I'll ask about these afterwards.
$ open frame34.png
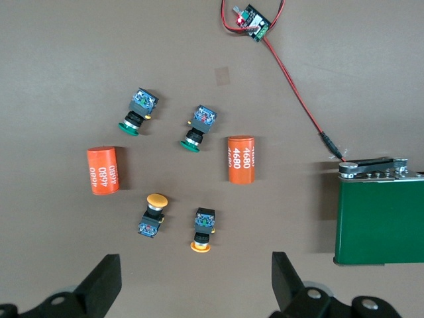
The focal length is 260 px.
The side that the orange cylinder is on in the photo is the left.
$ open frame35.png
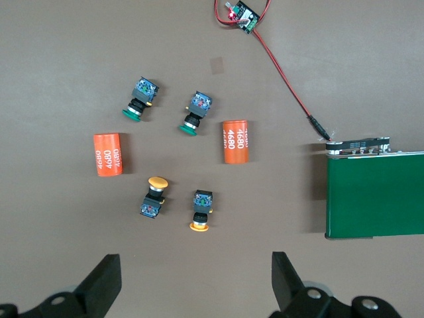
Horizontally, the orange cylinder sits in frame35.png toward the left.
